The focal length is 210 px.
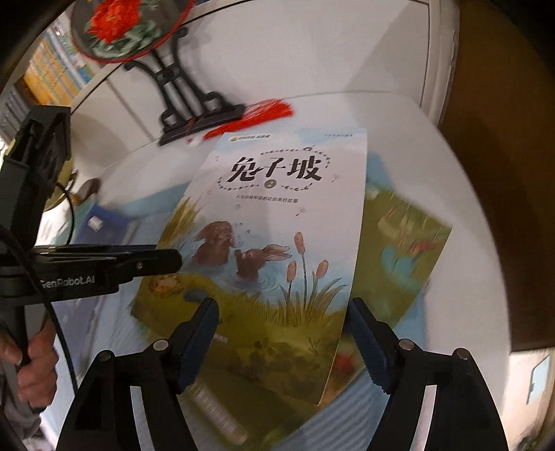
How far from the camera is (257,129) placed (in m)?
0.237

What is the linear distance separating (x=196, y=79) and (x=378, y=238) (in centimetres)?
31.4

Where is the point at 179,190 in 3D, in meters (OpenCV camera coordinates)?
(-0.109, -0.060, 0.211)

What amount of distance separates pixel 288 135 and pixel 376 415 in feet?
0.805

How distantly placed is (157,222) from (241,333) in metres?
0.151

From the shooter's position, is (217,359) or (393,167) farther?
(393,167)

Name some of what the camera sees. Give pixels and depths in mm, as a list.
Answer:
- green book (402, 250): 119 mm

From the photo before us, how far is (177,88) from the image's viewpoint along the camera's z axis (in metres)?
0.217

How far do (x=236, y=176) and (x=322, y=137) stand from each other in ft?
0.294

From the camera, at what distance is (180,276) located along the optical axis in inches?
5.90

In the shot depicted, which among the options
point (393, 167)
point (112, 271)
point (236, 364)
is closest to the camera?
point (112, 271)

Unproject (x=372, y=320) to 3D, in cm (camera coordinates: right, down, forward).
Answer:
(4.2, 3.4, 8.6)

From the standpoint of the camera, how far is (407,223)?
0.415 feet

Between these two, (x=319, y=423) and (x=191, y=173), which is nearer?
(x=319, y=423)

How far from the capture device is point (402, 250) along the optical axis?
118mm

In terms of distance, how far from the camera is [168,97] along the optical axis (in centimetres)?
22.8

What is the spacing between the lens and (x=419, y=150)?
173mm

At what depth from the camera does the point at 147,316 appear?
0.143m
